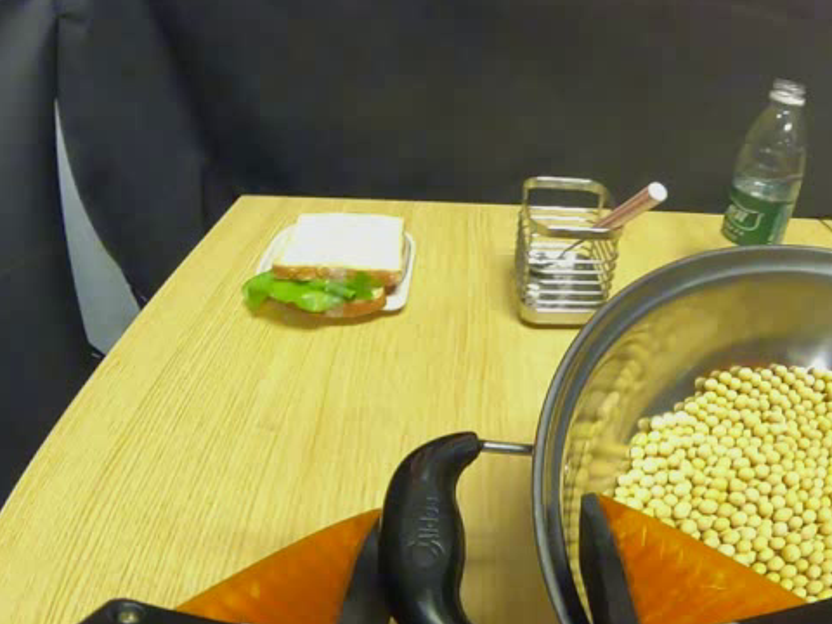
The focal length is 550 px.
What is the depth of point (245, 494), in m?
0.27
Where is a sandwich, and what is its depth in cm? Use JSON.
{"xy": [338, 264], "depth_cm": 43.2}
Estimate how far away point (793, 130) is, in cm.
42.0
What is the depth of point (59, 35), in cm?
53.6
